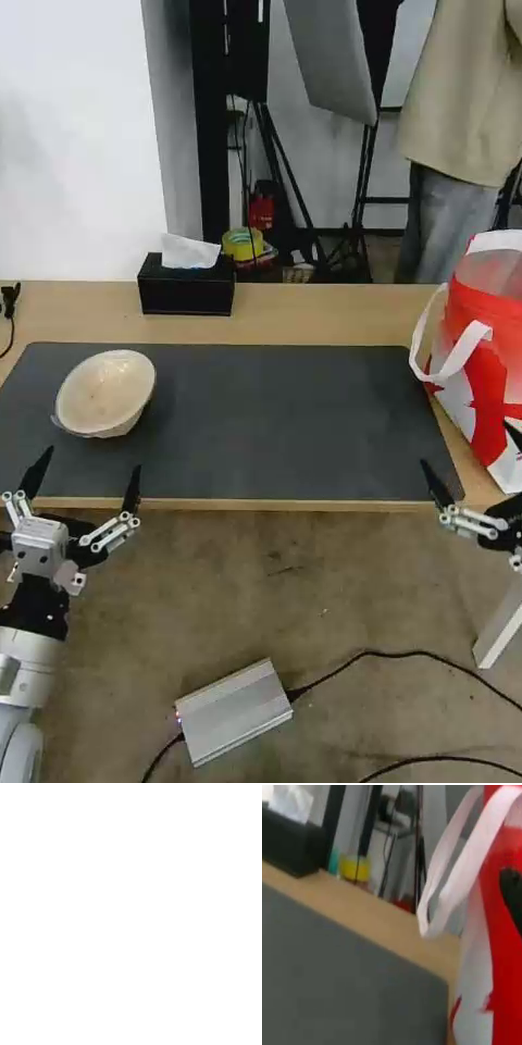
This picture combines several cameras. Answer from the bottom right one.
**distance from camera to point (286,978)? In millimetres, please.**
Around 444 mm

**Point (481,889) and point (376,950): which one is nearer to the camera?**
Point (481,889)

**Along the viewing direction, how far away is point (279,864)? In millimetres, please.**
Around 791 mm

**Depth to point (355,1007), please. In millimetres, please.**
Around 459 mm

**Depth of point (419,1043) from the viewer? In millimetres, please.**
Around 453 mm

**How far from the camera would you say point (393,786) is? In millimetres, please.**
Around 2954 mm

